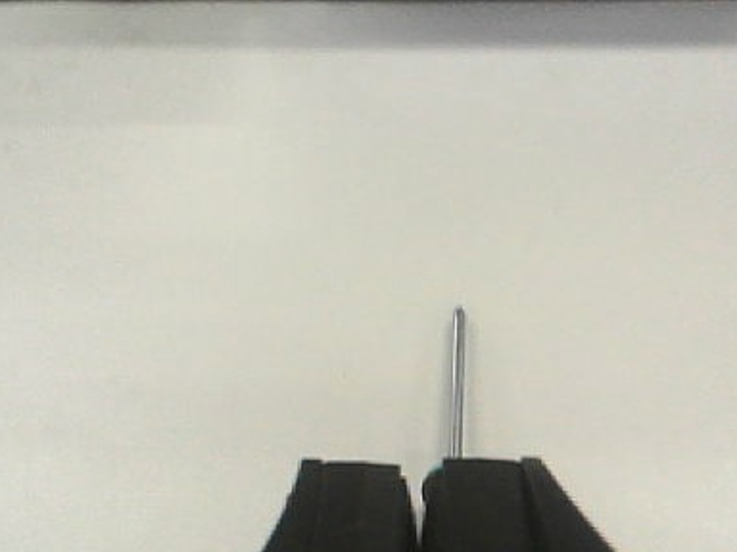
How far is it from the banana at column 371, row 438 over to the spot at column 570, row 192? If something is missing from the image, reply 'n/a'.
n/a

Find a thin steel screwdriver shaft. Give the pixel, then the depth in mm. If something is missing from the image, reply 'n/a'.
column 459, row 386, 427 mm

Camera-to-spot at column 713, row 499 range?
380 mm

